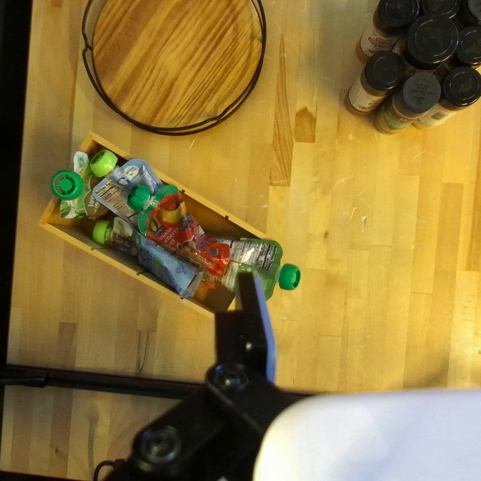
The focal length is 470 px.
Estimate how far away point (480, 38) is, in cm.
51.2
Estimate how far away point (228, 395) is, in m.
0.099
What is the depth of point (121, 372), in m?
0.666
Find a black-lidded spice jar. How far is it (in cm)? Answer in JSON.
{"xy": [384, 71], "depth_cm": 52.1}
